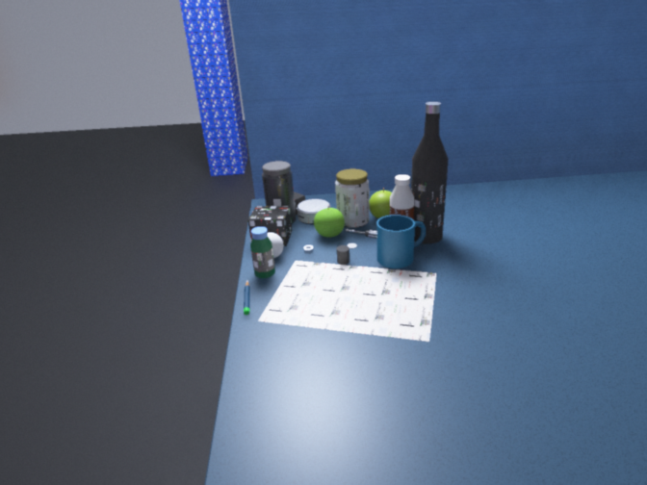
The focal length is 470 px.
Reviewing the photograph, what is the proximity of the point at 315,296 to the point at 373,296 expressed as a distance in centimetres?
10.9

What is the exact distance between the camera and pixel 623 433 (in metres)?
0.576

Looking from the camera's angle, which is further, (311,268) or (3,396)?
(3,396)

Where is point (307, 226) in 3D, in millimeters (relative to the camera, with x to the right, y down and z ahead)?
(-38, -39, 1149)

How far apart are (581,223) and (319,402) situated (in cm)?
79.9

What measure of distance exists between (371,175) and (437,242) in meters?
0.524

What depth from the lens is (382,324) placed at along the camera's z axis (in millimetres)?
797

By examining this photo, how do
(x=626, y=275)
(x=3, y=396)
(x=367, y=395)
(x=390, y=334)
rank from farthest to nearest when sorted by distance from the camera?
1. (x=3, y=396)
2. (x=626, y=275)
3. (x=390, y=334)
4. (x=367, y=395)

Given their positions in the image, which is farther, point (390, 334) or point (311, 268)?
point (311, 268)

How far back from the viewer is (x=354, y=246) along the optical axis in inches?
41.00

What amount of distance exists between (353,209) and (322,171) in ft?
1.400

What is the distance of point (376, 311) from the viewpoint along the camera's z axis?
0.831 m

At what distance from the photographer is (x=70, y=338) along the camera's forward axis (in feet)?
6.629

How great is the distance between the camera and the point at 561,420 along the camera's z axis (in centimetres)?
60.0

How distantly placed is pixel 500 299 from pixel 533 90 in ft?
2.868

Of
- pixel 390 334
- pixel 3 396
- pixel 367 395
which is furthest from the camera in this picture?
pixel 3 396

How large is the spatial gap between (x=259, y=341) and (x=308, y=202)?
495 millimetres

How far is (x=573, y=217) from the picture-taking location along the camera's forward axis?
111.2cm

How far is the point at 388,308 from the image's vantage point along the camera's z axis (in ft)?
2.745

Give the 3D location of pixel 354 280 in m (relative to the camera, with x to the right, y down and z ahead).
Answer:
(0.062, 0.075, 0.924)

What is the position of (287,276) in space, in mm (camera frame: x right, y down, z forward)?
(-73, 69, 951)

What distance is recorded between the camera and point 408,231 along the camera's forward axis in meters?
0.922

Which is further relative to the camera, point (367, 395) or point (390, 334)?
point (390, 334)
